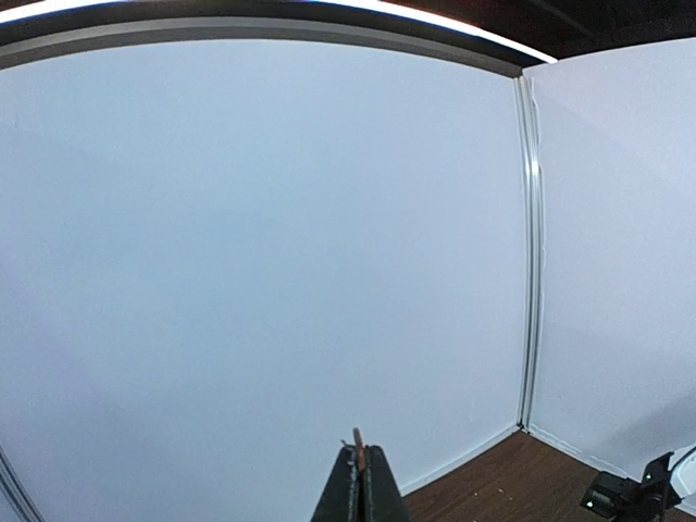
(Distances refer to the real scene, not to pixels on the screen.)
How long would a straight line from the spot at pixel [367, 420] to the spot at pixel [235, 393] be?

10.7 in

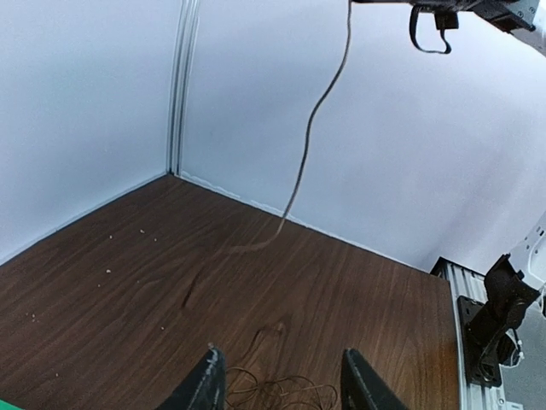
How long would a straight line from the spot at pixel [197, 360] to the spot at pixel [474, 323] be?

16.9 in

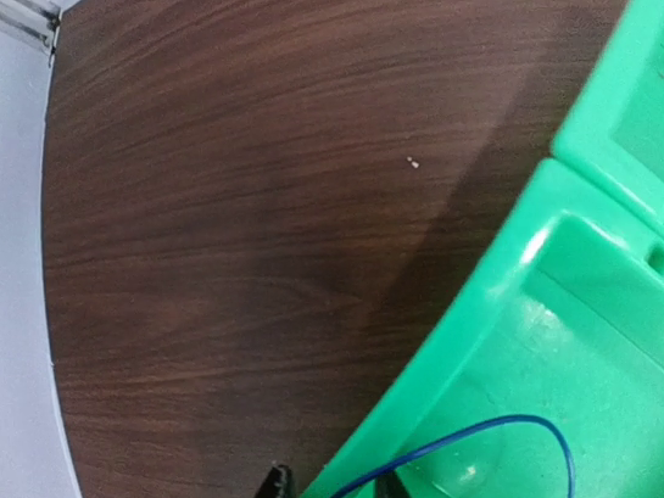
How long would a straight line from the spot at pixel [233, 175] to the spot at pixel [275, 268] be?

1.9 in

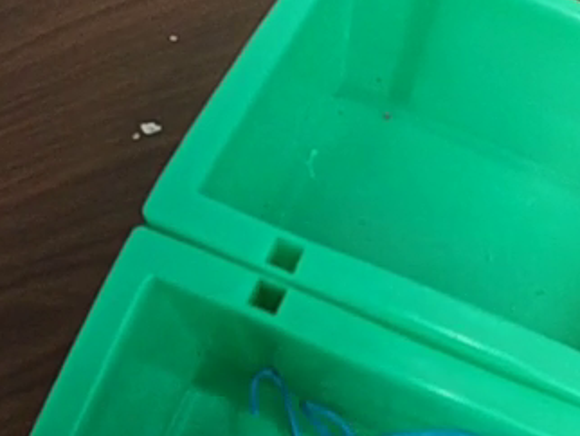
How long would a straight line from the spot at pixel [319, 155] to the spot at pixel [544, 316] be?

4.1 in

